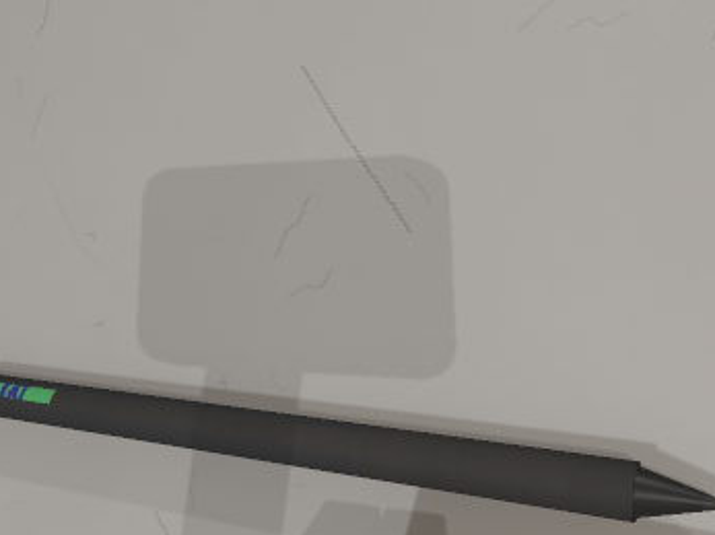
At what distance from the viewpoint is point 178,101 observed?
0.495 feet

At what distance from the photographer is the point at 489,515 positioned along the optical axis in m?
0.109

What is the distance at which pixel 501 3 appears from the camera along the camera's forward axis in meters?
0.126

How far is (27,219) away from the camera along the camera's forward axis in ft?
0.528

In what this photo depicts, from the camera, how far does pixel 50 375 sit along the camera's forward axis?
0.489ft

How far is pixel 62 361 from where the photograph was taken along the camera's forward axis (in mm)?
149
